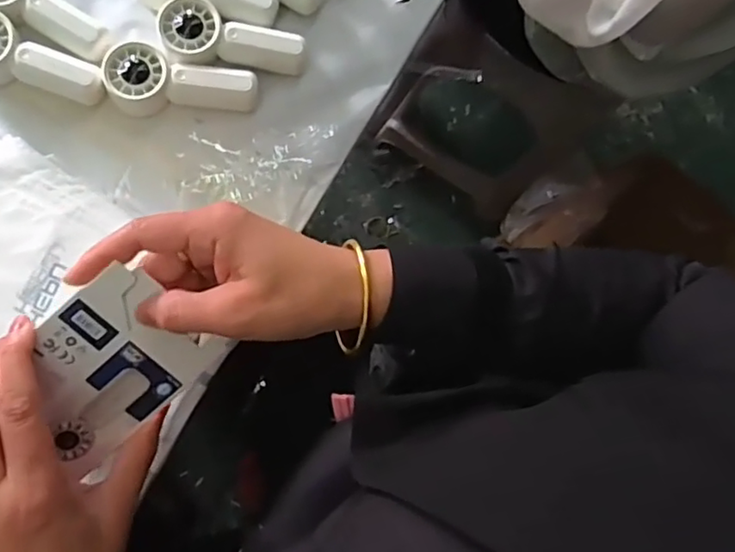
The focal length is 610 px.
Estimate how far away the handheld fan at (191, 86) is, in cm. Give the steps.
Edges: (102, 79), (257, 79)
True span: about 11.4 cm
Span in the image = 257 - 102 = 155 px
Distance from the camera = focal length * true span / span in the image = 610 * 11.4 / 155 = 44.9 cm
